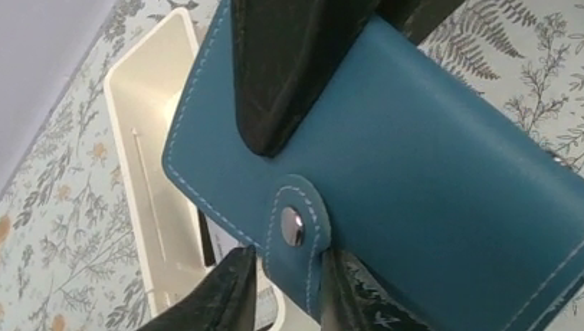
what is distance of pixel (184, 72) to the camera
Measure in inches. Leave out the unit.
Answer:
20.7
At what distance from the camera does pixel (371, 107) appear? Measure in inches. Leave out the unit.
Answer:
4.8
How far does pixel (376, 219) lie from the point of view of this shot? Measure in inches. Leave out the unit.
Answer:
5.0
depth of pixel (101, 216)
Measure in inches. Leave out the unit.
Answer:
22.1
Judge whether pixel (81, 49) lies more than 11 inches away from the camera. Reply YES or NO.
Answer:
YES
